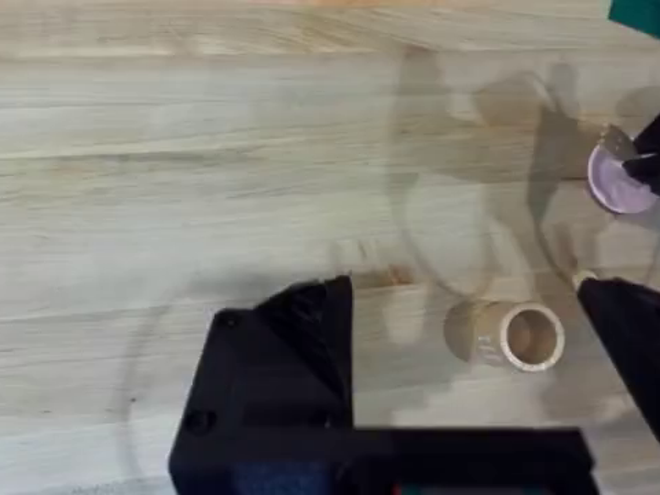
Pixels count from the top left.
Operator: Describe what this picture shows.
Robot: Black gripper parts reach over a pale wooden surface holding a beige, open-topped cylinder, with a round pinkish-purple object near the right edge.
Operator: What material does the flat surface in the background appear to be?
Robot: Wood
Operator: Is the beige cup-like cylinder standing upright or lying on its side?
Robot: Standing upright
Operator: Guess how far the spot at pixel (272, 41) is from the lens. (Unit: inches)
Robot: ~19.0 in
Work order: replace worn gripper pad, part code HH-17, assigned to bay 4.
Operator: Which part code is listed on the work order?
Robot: HH-17
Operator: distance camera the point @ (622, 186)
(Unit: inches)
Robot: ~19.2 in
